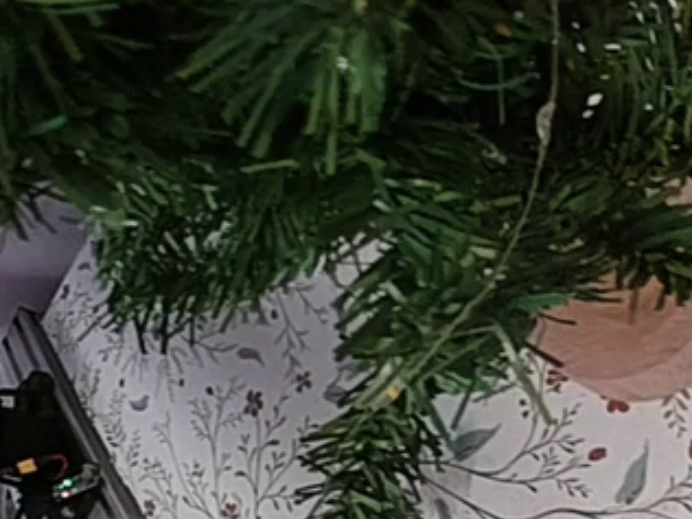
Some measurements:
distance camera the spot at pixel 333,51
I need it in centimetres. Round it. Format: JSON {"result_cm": 9}
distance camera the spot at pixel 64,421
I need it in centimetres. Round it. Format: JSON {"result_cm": 65}
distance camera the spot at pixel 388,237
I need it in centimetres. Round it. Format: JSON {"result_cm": 17}
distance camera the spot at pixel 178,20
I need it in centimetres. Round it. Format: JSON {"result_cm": 10}
